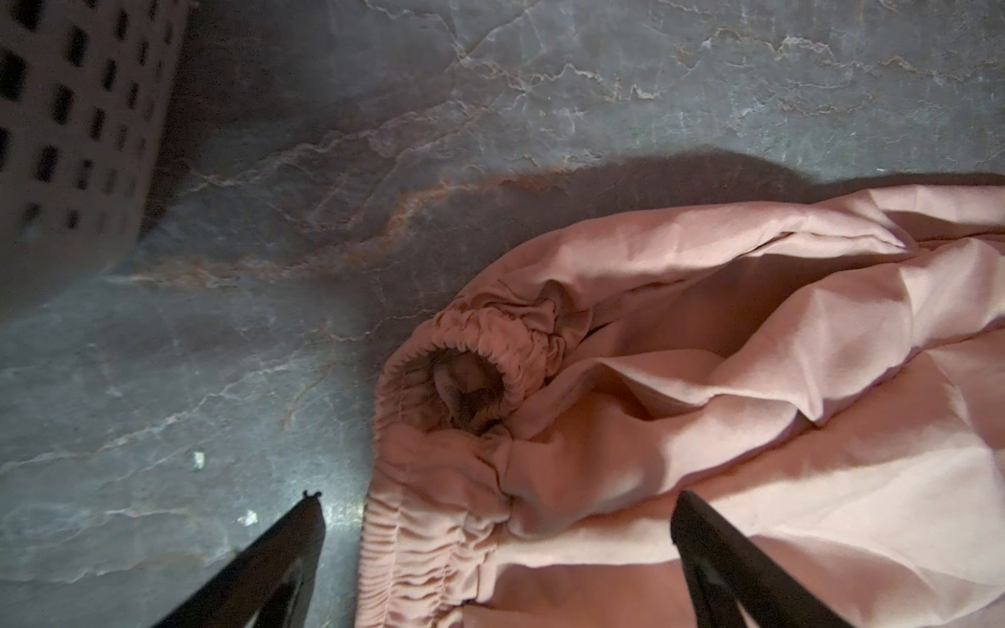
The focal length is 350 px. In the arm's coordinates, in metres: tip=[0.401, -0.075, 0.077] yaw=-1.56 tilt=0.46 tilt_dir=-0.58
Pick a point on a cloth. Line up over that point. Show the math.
Cloth: pixel (759, 354)
Where the gripper would land: (484, 488)
Offset right in the image ≈ 0.102 m
Offset up in the image ≈ 0.033 m
Image right, in the arm's axes = (cos(yaw), sin(yaw)) = (cos(-1.56), sin(-1.56)) = (0.011, -1.000)
Image up, in the arm's axes = (-sin(yaw), cos(yaw)) = (1.000, 0.011)
Move = offset right × image right + offset up × image up = 0.102 × (0.011, -1.000) + 0.033 × (1.000, 0.011) = (0.034, -0.102) m
Goal = tip + move = (0.401, -0.075) + (0.034, -0.102) = (0.435, -0.177) m
Distance to move = √(0.034² + (-0.102)²) = 0.108 m
Lined up to begin with (within 0.02 m)? 0.108 ≥ 0.02, so no
